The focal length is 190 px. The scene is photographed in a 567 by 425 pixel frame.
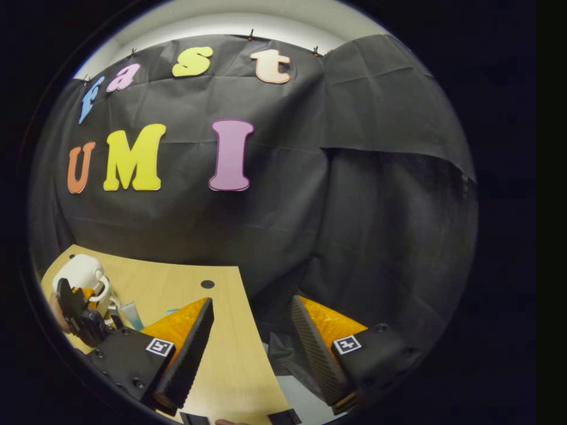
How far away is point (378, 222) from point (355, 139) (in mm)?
399

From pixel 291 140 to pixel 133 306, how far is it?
86.8 cm

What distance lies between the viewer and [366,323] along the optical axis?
0.64 meters

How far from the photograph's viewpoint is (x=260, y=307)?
0.89 m

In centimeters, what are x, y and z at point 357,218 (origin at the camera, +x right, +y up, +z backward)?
(32.0, -2.6, -76.0)

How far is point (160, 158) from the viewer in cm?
57.6

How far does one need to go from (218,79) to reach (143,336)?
0.94 m

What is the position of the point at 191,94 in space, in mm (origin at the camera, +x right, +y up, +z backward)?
(-367, 587, -565)

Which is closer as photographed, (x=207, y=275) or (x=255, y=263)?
(x=207, y=275)

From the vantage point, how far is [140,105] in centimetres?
49.3

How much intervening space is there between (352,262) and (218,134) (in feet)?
2.67

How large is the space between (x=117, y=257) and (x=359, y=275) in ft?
3.63

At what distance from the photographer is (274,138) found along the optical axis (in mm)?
721

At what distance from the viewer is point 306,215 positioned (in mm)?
849

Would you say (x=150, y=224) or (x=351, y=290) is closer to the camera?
(x=150, y=224)

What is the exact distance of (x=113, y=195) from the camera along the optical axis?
20.82 inches

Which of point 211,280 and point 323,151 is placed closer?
point 211,280

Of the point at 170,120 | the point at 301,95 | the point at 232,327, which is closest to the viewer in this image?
the point at 232,327

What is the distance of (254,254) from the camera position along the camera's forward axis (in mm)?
797

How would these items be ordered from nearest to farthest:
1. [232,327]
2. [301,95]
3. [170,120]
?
[232,327] < [170,120] < [301,95]

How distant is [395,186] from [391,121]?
290mm

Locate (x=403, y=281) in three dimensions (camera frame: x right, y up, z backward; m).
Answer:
(0.484, -0.298, -0.568)

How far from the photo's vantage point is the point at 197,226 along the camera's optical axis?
26.83 inches
